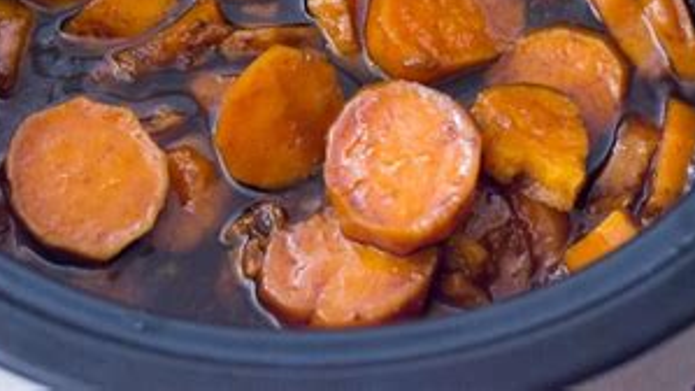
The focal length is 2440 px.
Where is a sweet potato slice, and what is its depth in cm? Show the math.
Position in the image: (340, 278)
Opposite edges: (261, 268), (428, 287)
Apparent size = √((428 − 261)² + (287 − 268)²) = 168 px
True size ≈ 5.0 cm
Depth = focal length × true size / apparent size = 2440 × 5.0 / 168 = 72.6 cm
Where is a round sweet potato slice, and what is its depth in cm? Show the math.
Position in the image: (400, 166)
Opposite edges: (389, 250), (414, 84)
Apparent size = √((414 − 389)² + (250 − 84)²) = 168 px
True size ≈ 5.0 cm
Depth = focal length × true size / apparent size = 2440 × 5.0 / 168 = 72.6 cm
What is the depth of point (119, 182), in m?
0.744
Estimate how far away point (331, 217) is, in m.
0.738
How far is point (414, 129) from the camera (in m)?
0.740
